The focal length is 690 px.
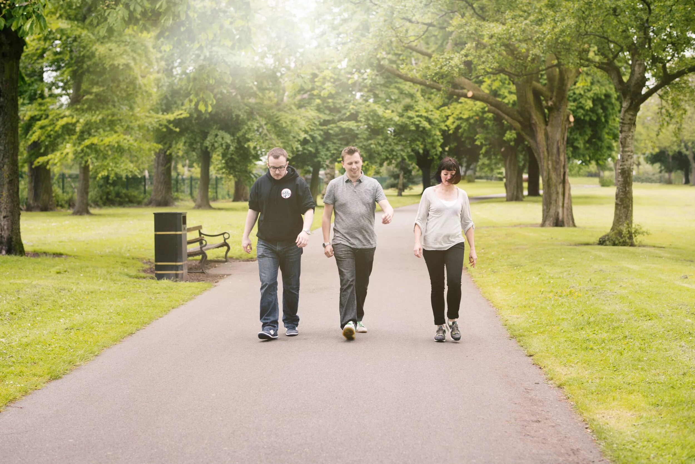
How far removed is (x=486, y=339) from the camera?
23.8 ft

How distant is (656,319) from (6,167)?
38.7 feet

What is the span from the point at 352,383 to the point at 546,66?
20.3 metres

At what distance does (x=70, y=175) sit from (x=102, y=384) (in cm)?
3827

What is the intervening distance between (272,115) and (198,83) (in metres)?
21.5

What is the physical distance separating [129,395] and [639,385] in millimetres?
3908

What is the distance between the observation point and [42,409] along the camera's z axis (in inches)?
193

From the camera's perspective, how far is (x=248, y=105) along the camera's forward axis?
34781 mm

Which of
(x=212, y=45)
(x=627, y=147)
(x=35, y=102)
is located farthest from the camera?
(x=35, y=102)

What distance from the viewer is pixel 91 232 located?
21.8 m

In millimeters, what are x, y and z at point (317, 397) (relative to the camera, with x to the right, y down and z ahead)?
(-219, 1227, 5098)

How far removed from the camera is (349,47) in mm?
20953

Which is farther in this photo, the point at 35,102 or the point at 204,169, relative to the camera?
the point at 204,169

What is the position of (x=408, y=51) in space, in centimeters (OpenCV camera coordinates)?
(213, -627, 2389)

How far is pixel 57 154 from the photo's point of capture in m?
28.5

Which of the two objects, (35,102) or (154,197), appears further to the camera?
(154,197)

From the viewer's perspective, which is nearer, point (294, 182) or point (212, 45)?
point (294, 182)

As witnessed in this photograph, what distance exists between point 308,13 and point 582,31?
881 cm

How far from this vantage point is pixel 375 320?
8.30m

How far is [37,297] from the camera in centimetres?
927

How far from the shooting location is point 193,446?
4.13 m

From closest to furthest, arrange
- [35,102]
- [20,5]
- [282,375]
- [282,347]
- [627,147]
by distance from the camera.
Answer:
[282,375]
[282,347]
[20,5]
[627,147]
[35,102]

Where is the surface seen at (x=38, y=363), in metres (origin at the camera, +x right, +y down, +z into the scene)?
(-2.76, 1.17, 6.16)
